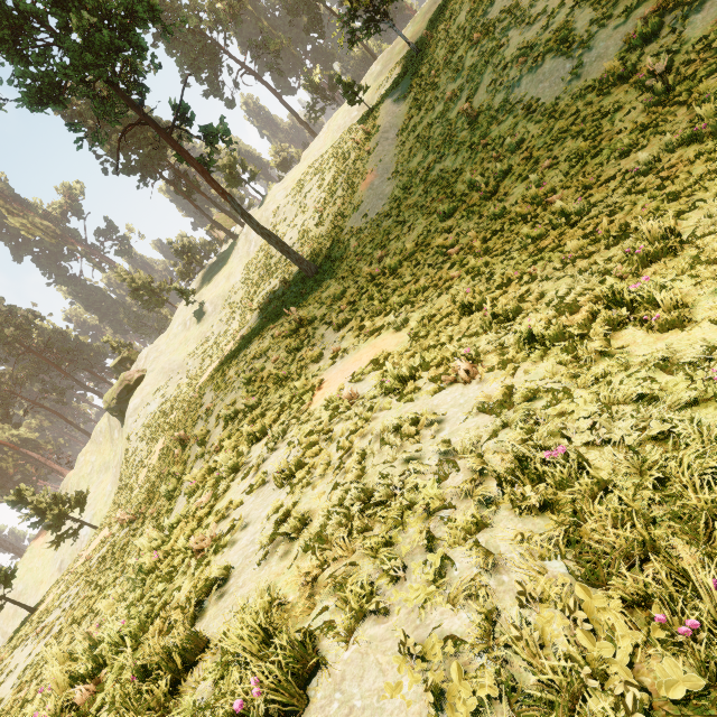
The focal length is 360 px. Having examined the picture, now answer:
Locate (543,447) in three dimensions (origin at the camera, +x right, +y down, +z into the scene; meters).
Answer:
(1.51, 0.72, 2.92)

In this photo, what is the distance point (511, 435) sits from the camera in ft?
11.3

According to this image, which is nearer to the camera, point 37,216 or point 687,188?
point 687,188

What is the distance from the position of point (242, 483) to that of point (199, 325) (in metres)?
35.7

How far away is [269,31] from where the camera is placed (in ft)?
220

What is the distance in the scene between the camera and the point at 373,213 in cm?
1884

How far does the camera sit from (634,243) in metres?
5.02

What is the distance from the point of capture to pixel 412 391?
5.54 m

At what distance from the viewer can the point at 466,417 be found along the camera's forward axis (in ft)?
13.4

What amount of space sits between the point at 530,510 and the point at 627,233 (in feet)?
17.4

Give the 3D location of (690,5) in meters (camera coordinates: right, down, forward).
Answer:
(8.22, -8.75, 8.88)

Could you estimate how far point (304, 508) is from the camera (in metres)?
4.35

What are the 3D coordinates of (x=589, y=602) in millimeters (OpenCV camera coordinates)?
(1168, 1230, 1810)

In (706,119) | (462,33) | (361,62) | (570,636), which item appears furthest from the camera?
(361,62)

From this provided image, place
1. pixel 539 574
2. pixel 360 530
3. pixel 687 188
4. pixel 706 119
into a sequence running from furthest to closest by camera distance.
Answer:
pixel 706 119 > pixel 687 188 > pixel 360 530 > pixel 539 574

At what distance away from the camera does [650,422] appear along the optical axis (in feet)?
8.52

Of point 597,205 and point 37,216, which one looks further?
point 37,216

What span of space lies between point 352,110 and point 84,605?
133ft

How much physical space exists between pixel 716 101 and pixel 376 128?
60.5 feet

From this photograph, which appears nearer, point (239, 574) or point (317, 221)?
point (239, 574)

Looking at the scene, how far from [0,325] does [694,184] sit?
7453cm

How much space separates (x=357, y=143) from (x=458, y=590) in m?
29.3

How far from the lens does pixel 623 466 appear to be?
2430 millimetres
